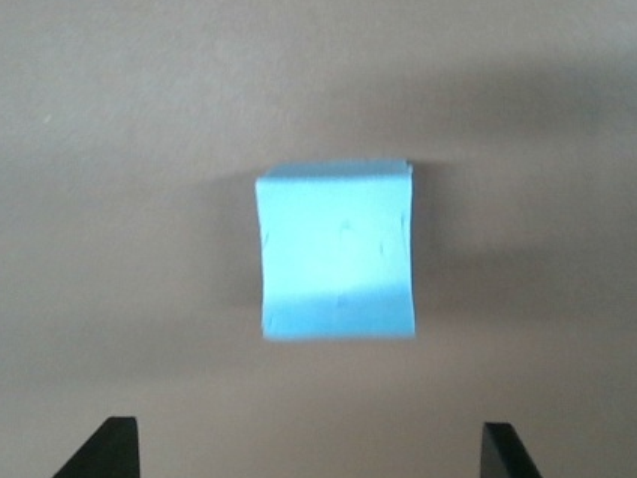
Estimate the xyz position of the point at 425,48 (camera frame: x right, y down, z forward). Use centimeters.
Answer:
(4.7, -8.3, 25.1)

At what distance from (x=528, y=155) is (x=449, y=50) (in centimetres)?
5.9

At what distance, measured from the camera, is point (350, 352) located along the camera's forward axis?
0.944 feet

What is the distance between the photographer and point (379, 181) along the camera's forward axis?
0.214 m

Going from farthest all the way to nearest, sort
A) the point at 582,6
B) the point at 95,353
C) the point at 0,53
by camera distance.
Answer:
the point at 95,353
the point at 0,53
the point at 582,6

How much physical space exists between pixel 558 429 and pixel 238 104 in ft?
0.733

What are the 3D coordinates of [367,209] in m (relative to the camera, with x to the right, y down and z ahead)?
(0.018, -0.011, 0.216)

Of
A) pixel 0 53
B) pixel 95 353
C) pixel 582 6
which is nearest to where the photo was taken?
pixel 582 6

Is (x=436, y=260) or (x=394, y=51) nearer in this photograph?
(x=394, y=51)

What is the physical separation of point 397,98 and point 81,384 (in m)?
0.213

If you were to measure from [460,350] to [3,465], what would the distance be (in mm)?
250

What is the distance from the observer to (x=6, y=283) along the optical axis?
0.294 meters

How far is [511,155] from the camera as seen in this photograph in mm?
259

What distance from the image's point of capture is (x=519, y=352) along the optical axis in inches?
11.04

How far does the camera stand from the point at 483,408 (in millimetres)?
289

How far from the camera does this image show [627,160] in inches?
10.03

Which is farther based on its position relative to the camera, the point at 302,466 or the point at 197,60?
the point at 302,466

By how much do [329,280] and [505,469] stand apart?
0.361 ft

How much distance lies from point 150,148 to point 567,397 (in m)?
0.235

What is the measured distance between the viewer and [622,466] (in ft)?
0.952

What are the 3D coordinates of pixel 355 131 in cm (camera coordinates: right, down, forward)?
(1.7, -4.8, 26.2)

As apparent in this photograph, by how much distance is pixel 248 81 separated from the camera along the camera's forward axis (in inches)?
10.27
